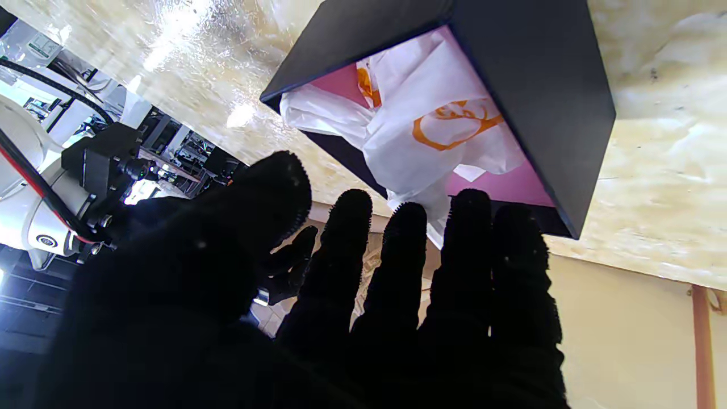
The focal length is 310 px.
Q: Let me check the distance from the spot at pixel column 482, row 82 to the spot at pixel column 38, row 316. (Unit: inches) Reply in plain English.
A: The distance from the spot at pixel column 482, row 82 to the spot at pixel column 38, row 316 is 184.2 inches.
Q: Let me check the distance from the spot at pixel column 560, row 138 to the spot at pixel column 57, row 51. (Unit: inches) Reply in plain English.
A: The distance from the spot at pixel column 560, row 138 to the spot at pixel column 57, row 51 is 39.9 inches.
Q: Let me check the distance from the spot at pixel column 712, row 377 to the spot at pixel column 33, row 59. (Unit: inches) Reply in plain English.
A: The distance from the spot at pixel column 712, row 377 to the spot at pixel column 33, row 59 is 48.3 inches.
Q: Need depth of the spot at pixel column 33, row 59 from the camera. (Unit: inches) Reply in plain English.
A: Seen from the camera, the spot at pixel column 33, row 59 lies at a depth of 26.5 inches.
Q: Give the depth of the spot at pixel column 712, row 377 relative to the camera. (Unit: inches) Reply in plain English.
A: In camera coordinates, the spot at pixel column 712, row 377 has a depth of 10.9 inches.
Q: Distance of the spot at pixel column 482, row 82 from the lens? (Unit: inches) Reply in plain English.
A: Measured from the camera, the spot at pixel column 482, row 82 is 3.6 inches away.
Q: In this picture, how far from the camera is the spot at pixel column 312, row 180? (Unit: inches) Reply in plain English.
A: The range from the camera to the spot at pixel column 312, row 180 is 23.8 inches.
